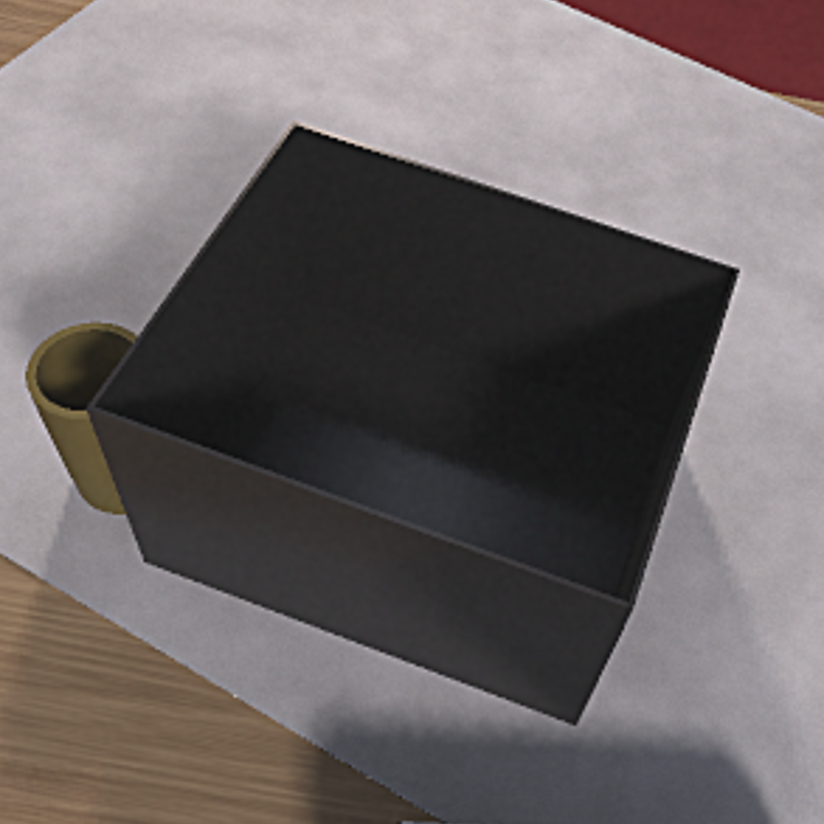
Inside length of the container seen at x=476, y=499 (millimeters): 157
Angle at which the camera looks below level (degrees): 55
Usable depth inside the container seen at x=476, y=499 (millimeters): 93
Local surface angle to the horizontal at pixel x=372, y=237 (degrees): 90
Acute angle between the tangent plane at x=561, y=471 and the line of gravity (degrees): 90
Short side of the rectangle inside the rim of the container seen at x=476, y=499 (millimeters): 128
